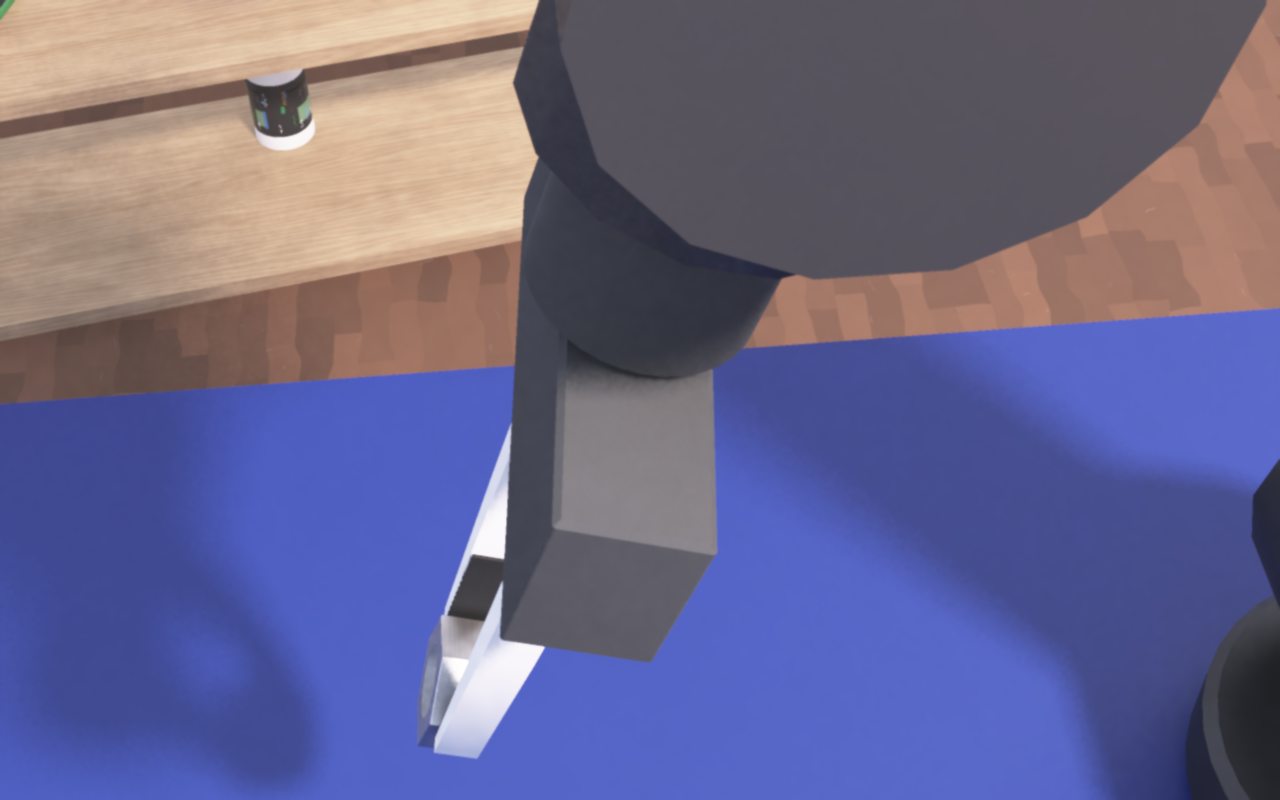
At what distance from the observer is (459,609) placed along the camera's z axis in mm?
536

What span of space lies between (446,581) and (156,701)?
10.9 centimetres

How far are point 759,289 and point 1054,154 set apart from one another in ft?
0.291

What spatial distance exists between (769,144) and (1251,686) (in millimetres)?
403

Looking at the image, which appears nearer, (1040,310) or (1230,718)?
(1230,718)

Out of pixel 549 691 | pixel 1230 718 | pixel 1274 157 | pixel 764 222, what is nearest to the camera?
pixel 764 222

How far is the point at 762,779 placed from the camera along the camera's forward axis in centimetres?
64.3

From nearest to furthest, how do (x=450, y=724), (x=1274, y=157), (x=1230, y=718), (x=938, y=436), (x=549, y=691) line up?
(x=450, y=724)
(x=1230, y=718)
(x=549, y=691)
(x=938, y=436)
(x=1274, y=157)

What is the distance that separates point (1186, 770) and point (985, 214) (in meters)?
0.390

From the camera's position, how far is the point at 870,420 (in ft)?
2.451

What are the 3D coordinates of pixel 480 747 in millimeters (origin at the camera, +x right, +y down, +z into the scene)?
(-43, 93, 515)

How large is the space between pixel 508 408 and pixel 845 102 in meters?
0.479

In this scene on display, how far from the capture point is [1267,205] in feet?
5.673

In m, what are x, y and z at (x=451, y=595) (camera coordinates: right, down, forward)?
(-0.053, 0.055, 0.538)

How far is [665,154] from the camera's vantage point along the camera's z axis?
0.287 metres

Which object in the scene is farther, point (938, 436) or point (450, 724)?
point (938, 436)

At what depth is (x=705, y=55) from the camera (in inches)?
10.79

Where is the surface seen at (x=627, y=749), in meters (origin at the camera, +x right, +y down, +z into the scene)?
(-0.004, 0.118, 0.651)

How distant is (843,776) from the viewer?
64.3 cm

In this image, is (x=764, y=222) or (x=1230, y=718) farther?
(x=1230, y=718)

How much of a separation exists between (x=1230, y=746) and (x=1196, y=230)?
1171 mm

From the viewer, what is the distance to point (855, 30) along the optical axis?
27.3 centimetres

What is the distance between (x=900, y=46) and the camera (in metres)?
0.276
